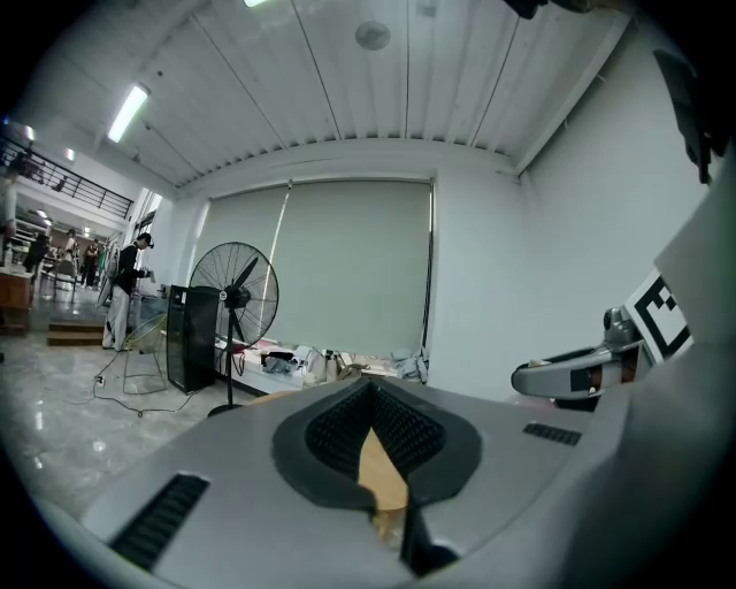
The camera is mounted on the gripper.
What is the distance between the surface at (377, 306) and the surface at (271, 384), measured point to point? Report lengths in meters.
1.30
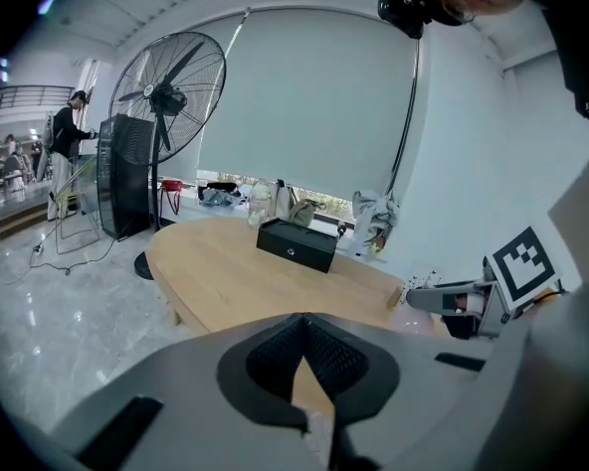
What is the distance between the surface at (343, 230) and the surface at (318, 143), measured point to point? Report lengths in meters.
0.70
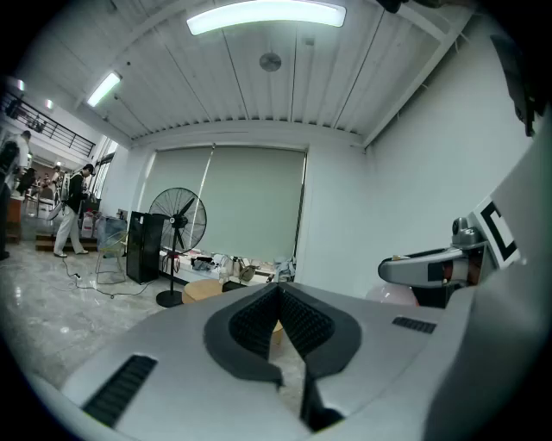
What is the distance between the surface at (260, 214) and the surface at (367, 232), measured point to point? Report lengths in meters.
1.65
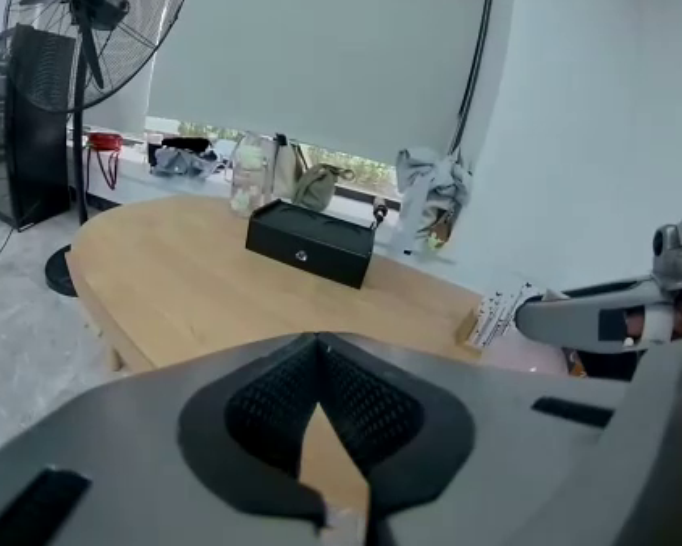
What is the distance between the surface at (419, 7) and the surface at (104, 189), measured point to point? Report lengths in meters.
2.00
